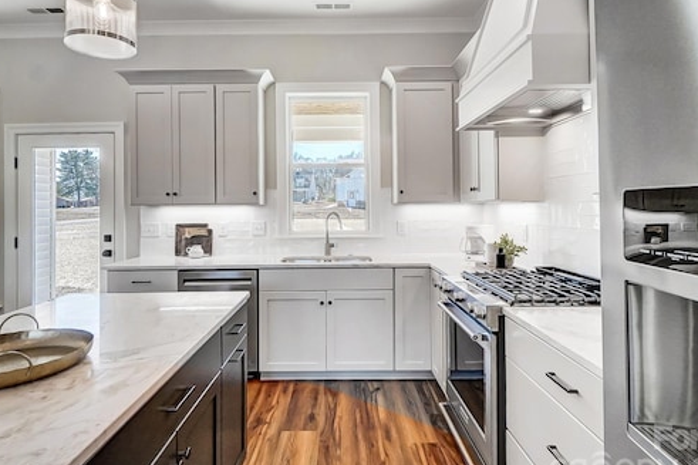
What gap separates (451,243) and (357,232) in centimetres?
86

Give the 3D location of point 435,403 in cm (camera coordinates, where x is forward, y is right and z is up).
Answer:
(301, 59, -116)

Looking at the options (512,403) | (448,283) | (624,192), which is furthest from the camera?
(448,283)

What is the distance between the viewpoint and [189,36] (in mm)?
3758

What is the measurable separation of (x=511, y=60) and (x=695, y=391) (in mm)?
1400

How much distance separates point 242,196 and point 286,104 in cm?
96

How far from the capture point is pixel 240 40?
3758 millimetres

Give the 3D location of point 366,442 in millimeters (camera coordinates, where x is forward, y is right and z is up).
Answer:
(2503, 95, -1190)

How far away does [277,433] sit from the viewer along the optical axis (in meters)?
2.62

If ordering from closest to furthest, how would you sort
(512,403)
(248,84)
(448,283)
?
(512,403), (448,283), (248,84)

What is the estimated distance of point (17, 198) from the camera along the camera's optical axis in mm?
3819

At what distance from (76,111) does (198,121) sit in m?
1.30

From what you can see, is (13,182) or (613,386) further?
(13,182)

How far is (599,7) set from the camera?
0.89m

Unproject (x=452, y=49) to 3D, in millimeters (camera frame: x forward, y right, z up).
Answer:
(3746, 937, 1666)

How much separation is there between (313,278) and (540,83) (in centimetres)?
218

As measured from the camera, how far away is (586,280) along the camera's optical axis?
212 cm

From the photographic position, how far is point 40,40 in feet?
12.4

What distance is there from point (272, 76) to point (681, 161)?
11.6ft

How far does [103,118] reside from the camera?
3.83 metres

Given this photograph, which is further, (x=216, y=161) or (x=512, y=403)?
(x=216, y=161)

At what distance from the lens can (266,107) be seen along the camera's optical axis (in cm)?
381
